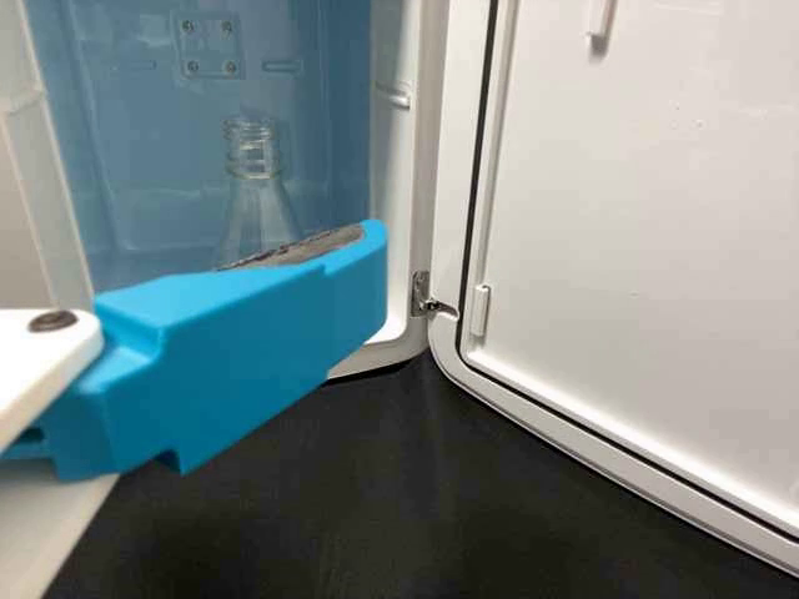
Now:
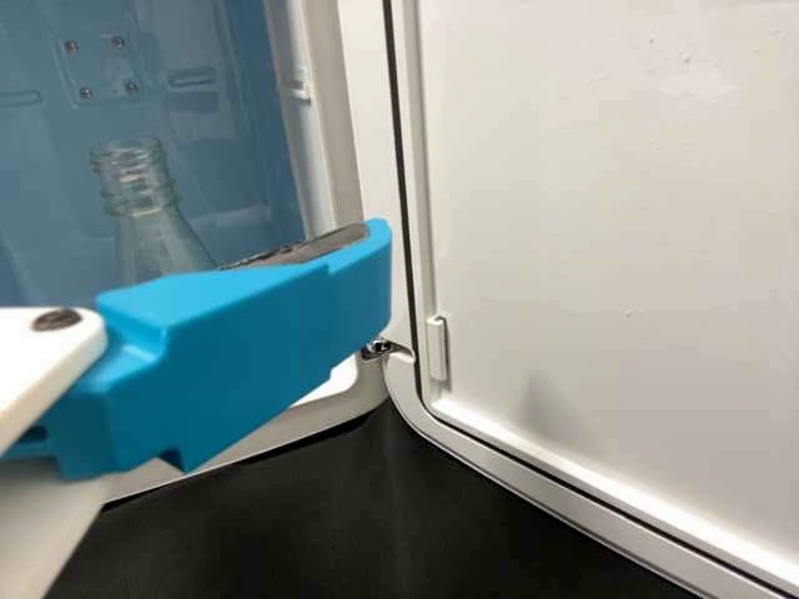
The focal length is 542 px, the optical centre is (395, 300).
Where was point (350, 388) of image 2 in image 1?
[398, 337]
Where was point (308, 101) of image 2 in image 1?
[407, 108]
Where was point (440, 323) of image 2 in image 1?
[485, 290]
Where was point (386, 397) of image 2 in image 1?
[426, 348]
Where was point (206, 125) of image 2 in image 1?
[287, 106]
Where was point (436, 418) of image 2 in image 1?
[469, 367]
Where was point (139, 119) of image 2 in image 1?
[232, 94]
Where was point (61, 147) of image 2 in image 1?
[165, 111]
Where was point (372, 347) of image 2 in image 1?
[423, 306]
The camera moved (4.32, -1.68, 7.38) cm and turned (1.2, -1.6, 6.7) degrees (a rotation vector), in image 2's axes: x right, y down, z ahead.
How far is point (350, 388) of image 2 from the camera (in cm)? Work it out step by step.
Same point in image 1: (398, 337)
Lens distortion: small
Without the rotation = (398, 337) rotated by (-1.2, 1.6, -6.7) degrees = (418, 347)
Shift in x = 418 - 350 = 68 px
Pixels from centre = 418 - 395 = 23 px
Depth = (focal length × move right - pixels from centre × move ahead) / shift = (542 × 4.32 - 23 × 7.38) / 68 = (2341.44 - 169.74) / 68 = 2171.7 / 68 = 31.9 cm
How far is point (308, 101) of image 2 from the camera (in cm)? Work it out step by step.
Same point in image 1: (407, 108)
Lens distortion: small
Without the rotation = (407, 108) rotated by (-1.2, 1.6, -6.7) degrees = (400, 120)
Shift in x = 400 - 308 = 92 px
Pixels from centre = 400 - 395 = 5 px
Depth = (focal length × move right - pixels from centre × move ahead) / shift = (542 × 4.32 - 5 × 7.38) / 92 = (2341.44 - 36.9) / 92 = 2304.54 / 92 = 25.0 cm
